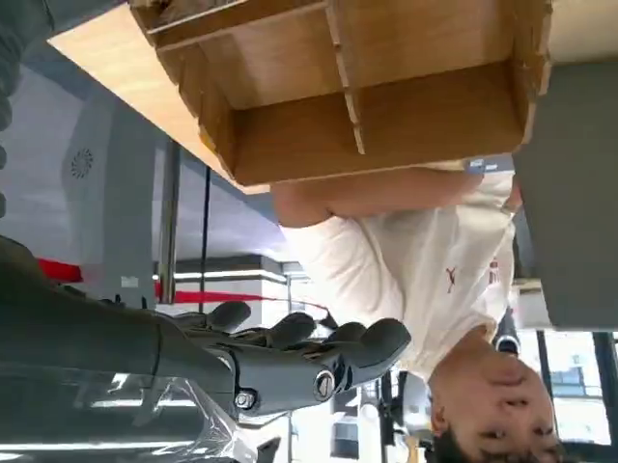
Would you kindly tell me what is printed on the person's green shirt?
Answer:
The shirt is actually white, with a small dark red logo on the chest.
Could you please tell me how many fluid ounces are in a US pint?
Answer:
16 US fluid ounces.
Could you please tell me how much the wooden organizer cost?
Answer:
Sorry, the photo can't show its price.
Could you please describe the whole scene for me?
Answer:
The view appears upside down, with a wooden compartmented holder at the top and a dark robotic hand reaching in from the left. A person in a white shirt is near the holder, in an indoor space with windows in the background.
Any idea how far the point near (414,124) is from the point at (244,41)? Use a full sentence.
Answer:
Measured in 3D, the distance from the point near (414,124) to the point at (244,41) is 12.3 cm.
